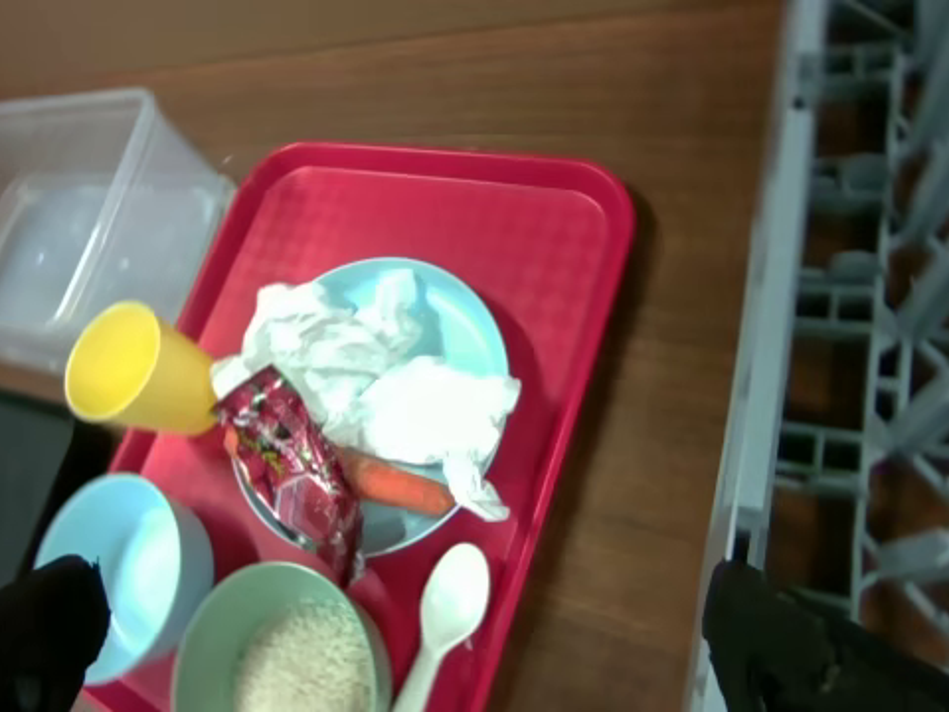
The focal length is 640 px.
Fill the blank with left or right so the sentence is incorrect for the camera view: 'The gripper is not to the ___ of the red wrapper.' right
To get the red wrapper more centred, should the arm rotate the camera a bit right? no
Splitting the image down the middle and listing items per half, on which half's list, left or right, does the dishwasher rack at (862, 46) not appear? left
